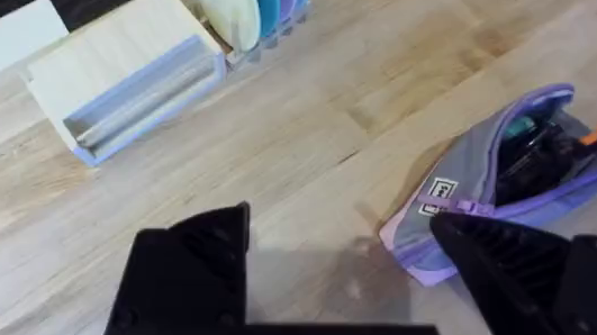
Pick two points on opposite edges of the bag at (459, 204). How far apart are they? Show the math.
Actual size ≈ 22.4 cm
Opposite edges: (386, 249), (587, 128)
Size in the image = sqrt((587 - 386)^2 + (249 - 128)^2) = 235 px
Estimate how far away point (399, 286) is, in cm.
40.4
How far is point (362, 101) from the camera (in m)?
0.461
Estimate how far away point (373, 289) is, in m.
0.404
